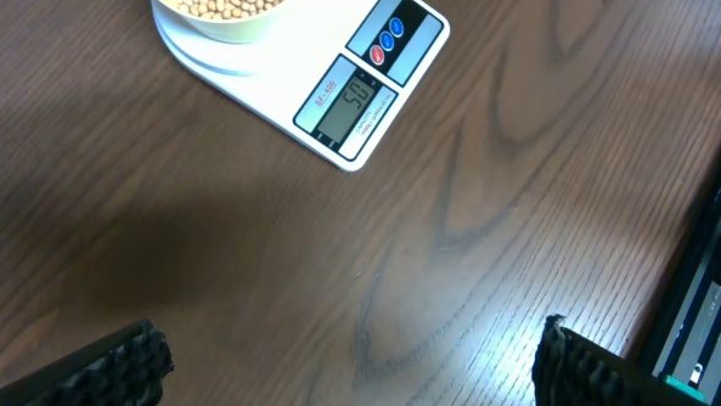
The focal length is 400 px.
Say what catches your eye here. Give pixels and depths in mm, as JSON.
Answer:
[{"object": "bowl", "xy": [224, 33], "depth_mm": 264}, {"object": "scale", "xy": [364, 94], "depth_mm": 305}]

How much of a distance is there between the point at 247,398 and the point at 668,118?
1.336 feet

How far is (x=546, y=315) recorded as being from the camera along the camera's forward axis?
301 millimetres

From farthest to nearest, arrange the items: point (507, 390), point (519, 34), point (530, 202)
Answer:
point (519, 34)
point (530, 202)
point (507, 390)

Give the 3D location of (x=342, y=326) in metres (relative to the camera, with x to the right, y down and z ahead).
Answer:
(-0.014, 0.091, 0.290)

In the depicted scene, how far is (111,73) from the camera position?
31.4 centimetres

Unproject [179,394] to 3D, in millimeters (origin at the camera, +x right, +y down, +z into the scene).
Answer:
(-129, 136, 274)

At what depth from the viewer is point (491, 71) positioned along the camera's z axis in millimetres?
336

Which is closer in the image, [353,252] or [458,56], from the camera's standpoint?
[353,252]

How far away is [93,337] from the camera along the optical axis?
0.28m

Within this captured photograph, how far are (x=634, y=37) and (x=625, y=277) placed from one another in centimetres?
21.2

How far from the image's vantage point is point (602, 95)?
339 millimetres

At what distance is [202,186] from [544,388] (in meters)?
0.27

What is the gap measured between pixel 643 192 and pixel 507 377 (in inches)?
7.41

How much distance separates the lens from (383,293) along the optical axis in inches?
11.65

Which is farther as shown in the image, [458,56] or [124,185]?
[458,56]

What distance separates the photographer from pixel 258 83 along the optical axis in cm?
29.5

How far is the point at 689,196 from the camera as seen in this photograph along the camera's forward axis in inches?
12.87
